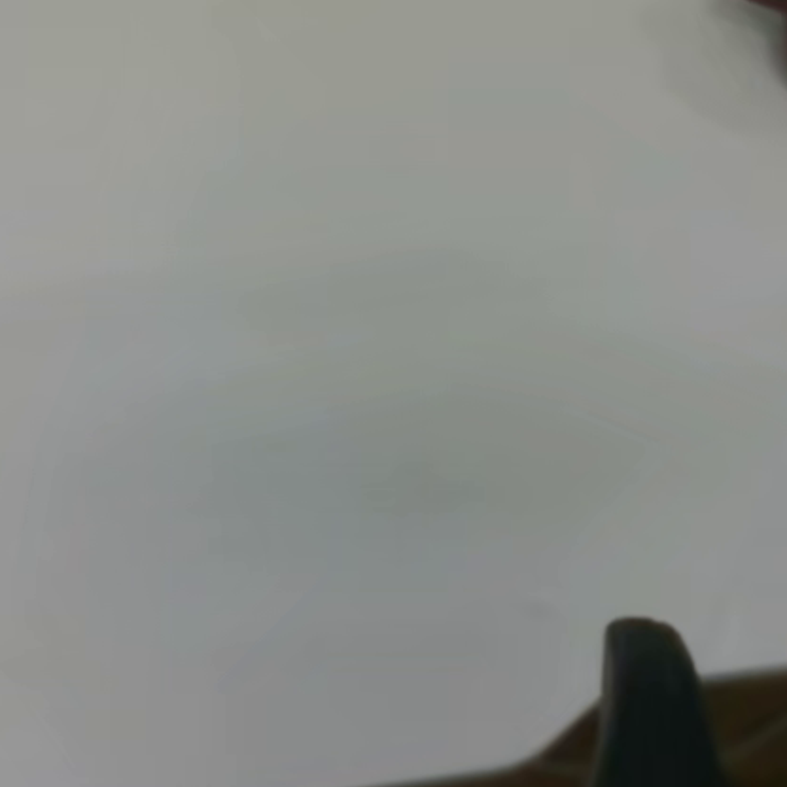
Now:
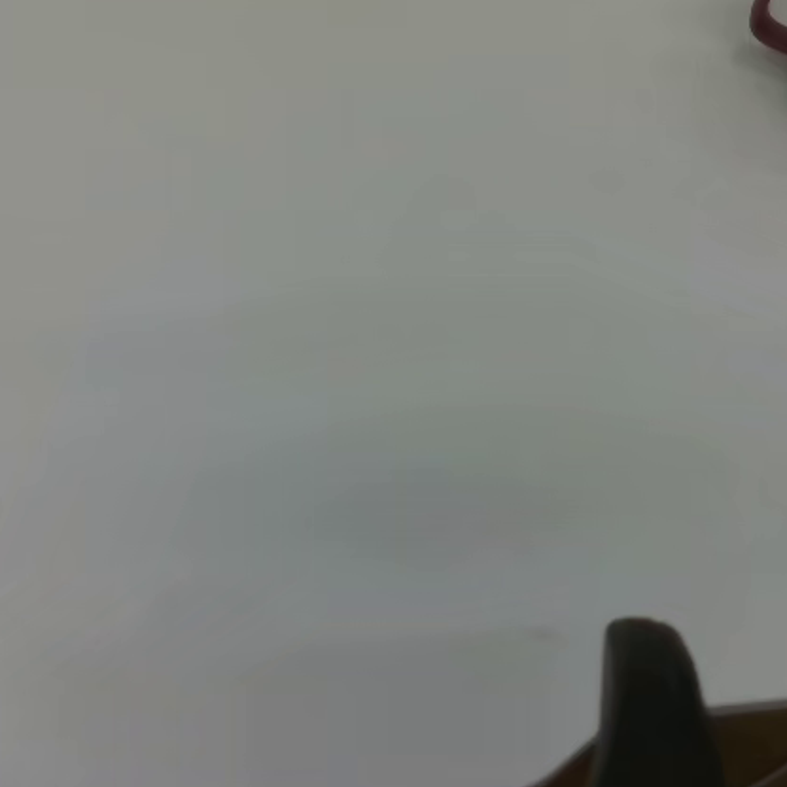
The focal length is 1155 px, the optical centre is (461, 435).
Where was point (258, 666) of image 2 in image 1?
[245, 646]
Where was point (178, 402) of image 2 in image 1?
[155, 380]
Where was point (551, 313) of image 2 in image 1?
[532, 279]
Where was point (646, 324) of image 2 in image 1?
[628, 287]
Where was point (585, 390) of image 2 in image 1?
[568, 356]
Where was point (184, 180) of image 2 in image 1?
[153, 153]
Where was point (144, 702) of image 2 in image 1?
[131, 686]
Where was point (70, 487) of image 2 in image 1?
[48, 470]
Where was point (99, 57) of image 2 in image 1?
[61, 29]
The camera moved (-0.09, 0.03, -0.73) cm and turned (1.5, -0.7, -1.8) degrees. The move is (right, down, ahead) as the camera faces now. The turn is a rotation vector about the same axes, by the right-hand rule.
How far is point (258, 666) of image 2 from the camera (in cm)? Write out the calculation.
Same point in image 1: (245, 646)
Lens distortion: small
With the camera's turn undone = (245, 646) rotated by (-1.5, 0.7, 1.8) degrees = (252, 670)
Disparity in x = 252 - 258 = -6 px, too small to triangulate
Estimated depth ≈ 47.1 cm
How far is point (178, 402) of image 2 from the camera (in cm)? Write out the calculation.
Same point in image 1: (155, 380)
Lens distortion: small
With the camera's turn undone = (155, 380) rotated by (-1.5, 0.7, 1.8) degrees = (172, 401)
Disparity in x = 172 - 178 = -6 px, too small to triangulate
Estimated depth ≈ 52.3 cm
